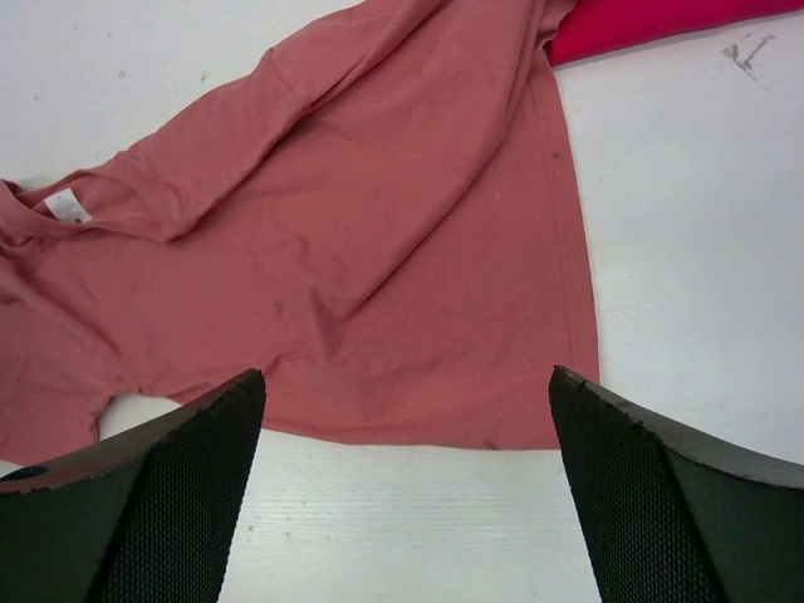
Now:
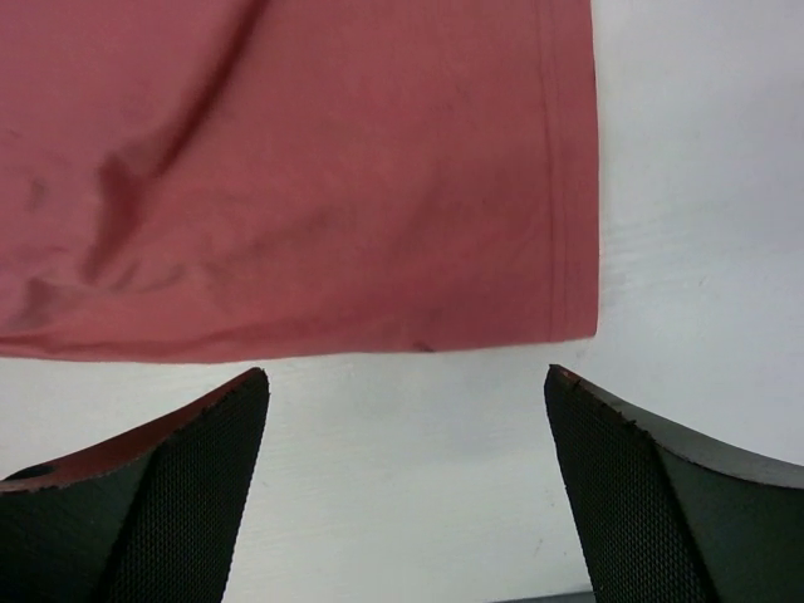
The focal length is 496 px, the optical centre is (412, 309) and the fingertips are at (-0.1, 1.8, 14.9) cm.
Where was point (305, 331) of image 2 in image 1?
[415, 429]
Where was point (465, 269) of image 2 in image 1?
[517, 398]
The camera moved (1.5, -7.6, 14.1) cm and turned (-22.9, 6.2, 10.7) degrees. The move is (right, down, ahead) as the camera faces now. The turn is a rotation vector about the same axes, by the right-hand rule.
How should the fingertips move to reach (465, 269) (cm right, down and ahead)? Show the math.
Same point in image 1: (517, 398)
Lens distortion: small
Without the rotation = (517, 398) rotated by (22.9, -6.2, -10.7) degrees = (459, 182)
Parallax in y = 182 - 269 = -87 px
Pixels from centre = 182 - 309 = -127 px
Depth = (focal length * move down - pixels from centre * move ahead) / parallax = (496 * (-7.6) - (-127) * 14.1) / (-87) = (-3769.6 - (-1790.7)) / (-87) = -1978.9 / (-87) = 22.7 cm
Right of the camera = (x - centre x) * depth / focal length = (465 - 412) * 22.7 / 496 = 2.4 cm
Down from the camera = (y - centre y) * depth / focal length = (269 - 309) * 22.7 / 496 = -1.8 cm
From the fingertips = (right, down, depth) - fingertips = (2.4, -1.8, 22.7) - (-0.1, 1.8, 14.9) = (2.5, -3.6, 7.8) cm
Would closing now pinch that exact spot? no
